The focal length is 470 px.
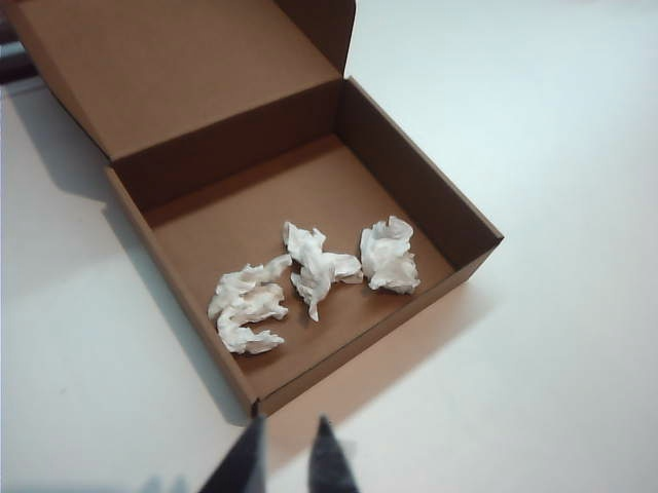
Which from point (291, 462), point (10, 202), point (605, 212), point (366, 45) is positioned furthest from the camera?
point (366, 45)

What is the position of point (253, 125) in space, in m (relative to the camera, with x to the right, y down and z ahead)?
(-0.065, -0.094, 0.360)

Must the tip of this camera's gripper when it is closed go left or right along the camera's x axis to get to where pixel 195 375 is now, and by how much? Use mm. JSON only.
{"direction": "left", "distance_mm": 84}

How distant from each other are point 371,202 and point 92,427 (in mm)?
257

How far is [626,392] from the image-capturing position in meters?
0.35

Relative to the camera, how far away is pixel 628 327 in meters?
0.38

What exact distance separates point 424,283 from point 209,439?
188 mm

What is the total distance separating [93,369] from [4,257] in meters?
0.11

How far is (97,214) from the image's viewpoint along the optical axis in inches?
13.90

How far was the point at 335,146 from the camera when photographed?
422mm

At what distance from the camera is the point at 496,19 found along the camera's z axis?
0.56 m

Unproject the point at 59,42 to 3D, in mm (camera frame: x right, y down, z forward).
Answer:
(-209, -154, 350)

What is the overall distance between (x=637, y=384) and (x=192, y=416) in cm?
32.6

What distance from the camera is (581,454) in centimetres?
32.4

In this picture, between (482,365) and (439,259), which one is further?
(439,259)

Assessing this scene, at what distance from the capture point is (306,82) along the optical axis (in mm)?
371

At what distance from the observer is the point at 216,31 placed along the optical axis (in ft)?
1.26

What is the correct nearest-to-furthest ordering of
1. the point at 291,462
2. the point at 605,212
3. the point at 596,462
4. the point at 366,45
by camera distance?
1. the point at 291,462
2. the point at 596,462
3. the point at 605,212
4. the point at 366,45

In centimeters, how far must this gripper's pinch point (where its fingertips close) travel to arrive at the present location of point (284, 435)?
22.1

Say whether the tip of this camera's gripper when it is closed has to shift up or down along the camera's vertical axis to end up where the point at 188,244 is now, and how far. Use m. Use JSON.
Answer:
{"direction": "up", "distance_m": 0.040}

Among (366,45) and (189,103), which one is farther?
(366,45)

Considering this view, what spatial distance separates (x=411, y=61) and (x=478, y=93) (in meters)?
0.08

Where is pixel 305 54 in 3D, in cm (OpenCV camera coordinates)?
(-2.6, -16.0, 38.7)

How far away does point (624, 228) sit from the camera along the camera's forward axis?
432 millimetres

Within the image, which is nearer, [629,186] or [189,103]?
[189,103]

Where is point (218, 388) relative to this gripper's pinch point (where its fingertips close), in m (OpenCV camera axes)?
(-0.069, 0.055, 0.211)

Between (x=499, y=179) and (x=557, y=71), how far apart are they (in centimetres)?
19.3
